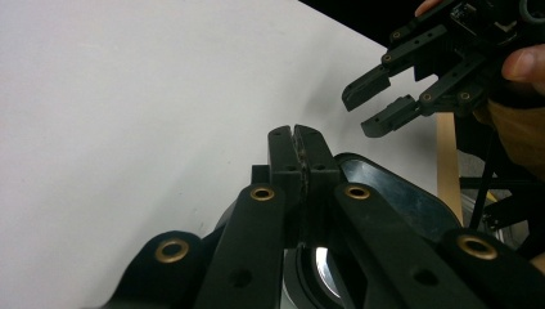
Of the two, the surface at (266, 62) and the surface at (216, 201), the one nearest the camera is the surface at (216, 201).
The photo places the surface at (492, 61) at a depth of 18.6 cm.
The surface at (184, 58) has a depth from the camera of 26.6 cm.
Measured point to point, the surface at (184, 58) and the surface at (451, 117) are 35.9 cm apart.
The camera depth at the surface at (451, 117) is 38.8 cm.
